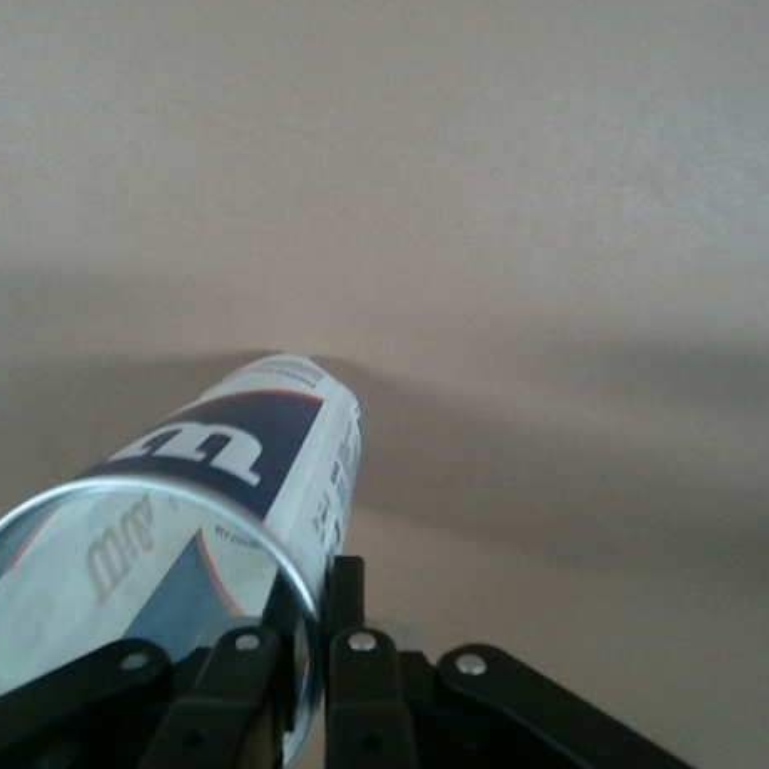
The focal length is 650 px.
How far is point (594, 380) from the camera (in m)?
0.338
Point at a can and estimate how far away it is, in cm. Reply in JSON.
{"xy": [173, 542], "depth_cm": 19.2}
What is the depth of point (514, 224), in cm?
32.0
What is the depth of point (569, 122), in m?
0.310
